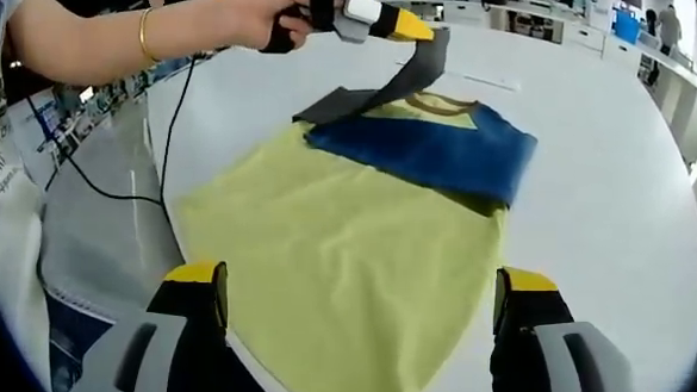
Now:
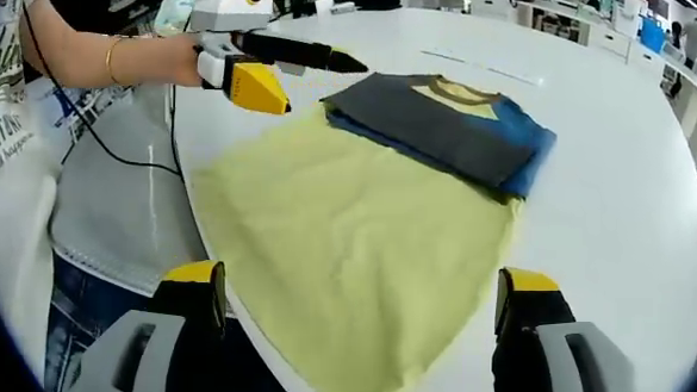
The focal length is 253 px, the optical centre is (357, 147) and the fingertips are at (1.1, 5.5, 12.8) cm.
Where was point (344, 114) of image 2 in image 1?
[323, 134]
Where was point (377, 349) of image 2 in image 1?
[373, 368]
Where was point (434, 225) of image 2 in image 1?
[419, 241]
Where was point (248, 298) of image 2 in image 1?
[239, 325]
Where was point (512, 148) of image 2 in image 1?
[494, 156]
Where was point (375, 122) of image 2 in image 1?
[353, 140]
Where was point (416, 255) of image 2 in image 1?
[405, 271]
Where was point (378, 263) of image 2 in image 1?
[367, 282]
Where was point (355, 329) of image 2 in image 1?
[350, 349]
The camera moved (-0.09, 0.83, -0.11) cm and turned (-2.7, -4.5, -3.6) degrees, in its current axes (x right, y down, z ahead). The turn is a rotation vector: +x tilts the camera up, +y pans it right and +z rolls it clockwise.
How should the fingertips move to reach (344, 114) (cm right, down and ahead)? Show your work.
Match in image 1: (323, 134)
Lens distortion: small
With the camera's turn undone = (323, 134) rotated by (2.7, 4.5, 3.6) degrees = (344, 121)
Shift in y = 121 − 114 = 7 px, too small to triangulate
Depth ≈ 36.8 cm
Right of the camera = (x − centre x) × depth / focal length = (344 − 357) × 36.8 / 253 = -1.9 cm
Down from the camera = (y − centre y) × depth / focal length = (114 − 147) × 36.8 / 253 = -4.8 cm
From the fingertips = (right, down, depth) − fingertips = (-1.9, -4.8, 36.8) − (1.1, 5.5, 12.8) = (-3.0, -10.3, 24.0) cm
Would closing now pinch that exact spot? no
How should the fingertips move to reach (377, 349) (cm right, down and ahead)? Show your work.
Match in image 1: (373, 368)
Lens distortion: too large to triangulate
Depth ≈ 13.5 cm
Right of the camera ≈ 1.4 cm
Down from the camera ≈ 14.1 cm
From the fingertips = (right, down, depth) − fingertips = (1.4, 14.1, 13.5) − (1.1, 5.5, 12.8) = (0.3, 8.6, 0.7) cm
Would closing now pinch that exact spot? no
